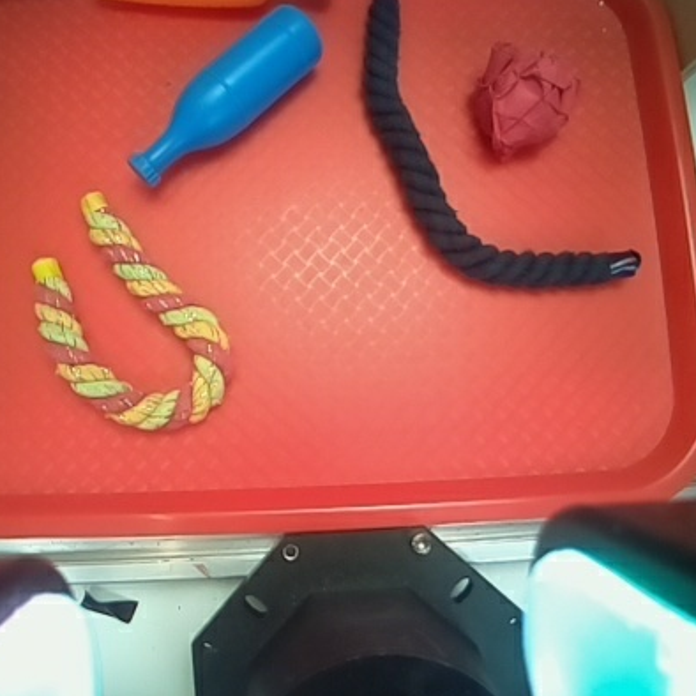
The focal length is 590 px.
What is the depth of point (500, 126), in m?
0.29
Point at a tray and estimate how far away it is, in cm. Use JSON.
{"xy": [311, 458], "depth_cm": 28.5}
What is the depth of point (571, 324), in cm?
29.3
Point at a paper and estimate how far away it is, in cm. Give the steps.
Position in the image: (522, 99)
Edge pixels: (497, 158), (545, 52)
Apparent size = √((545 - 497)² + (158 - 52)²) = 116 px
Real size ≈ 5.6 cm
Distance from the camera = focal length × real size / apparent size = 590 × 5.6 / 116 = 28.5 cm
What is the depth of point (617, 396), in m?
0.29
